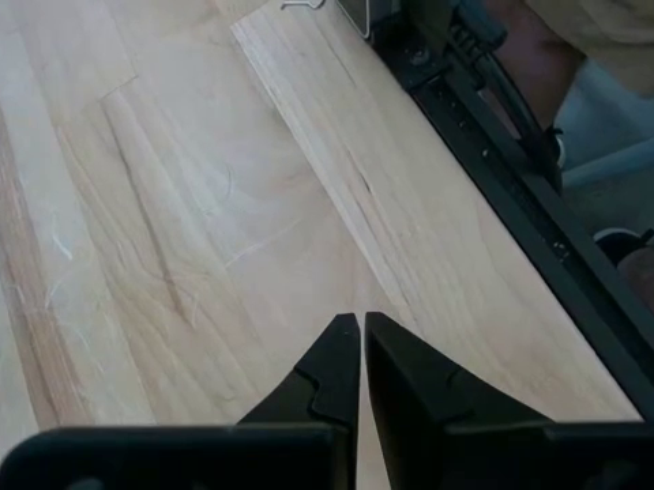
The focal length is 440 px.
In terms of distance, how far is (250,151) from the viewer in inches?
6.88

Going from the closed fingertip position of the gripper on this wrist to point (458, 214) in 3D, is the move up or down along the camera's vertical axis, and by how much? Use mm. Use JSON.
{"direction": "up", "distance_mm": 31}

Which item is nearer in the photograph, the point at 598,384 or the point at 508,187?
the point at 598,384

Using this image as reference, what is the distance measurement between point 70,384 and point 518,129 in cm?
18.7

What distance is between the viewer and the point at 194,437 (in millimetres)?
34

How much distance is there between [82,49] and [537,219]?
8.47 inches

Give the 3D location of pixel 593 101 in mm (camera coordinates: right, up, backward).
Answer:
(589, 318, -987)

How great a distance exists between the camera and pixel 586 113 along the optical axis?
3.232ft

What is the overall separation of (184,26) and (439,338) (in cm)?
17.3

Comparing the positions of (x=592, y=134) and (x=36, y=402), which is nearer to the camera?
(x=36, y=402)

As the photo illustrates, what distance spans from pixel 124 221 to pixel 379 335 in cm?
13.3

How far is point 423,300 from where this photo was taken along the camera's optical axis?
14.7 centimetres

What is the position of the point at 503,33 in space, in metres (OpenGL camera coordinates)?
(0.048, 0.058, -0.122)

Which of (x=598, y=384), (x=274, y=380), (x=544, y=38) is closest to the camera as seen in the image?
(x=598, y=384)

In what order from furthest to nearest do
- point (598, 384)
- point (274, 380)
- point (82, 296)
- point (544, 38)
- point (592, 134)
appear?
point (592, 134) > point (544, 38) > point (82, 296) > point (274, 380) > point (598, 384)

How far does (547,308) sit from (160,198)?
0.148 m

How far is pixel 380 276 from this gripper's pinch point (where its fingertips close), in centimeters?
4.4

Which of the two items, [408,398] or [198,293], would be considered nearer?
[408,398]

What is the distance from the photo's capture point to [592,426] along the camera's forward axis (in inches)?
1.40

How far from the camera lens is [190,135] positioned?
18.3cm

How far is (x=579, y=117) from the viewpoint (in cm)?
98.7

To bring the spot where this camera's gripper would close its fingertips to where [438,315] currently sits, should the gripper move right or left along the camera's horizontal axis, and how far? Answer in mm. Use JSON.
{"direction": "right", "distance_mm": 29}

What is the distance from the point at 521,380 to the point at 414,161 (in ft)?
0.264

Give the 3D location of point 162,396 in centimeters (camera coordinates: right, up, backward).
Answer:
(-6.0, -5.5, -15.8)

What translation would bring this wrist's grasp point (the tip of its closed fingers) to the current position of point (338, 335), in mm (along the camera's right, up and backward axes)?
(-5, 2, 19)

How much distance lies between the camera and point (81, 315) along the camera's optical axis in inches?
6.82

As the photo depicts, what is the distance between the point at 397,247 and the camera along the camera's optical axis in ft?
0.502
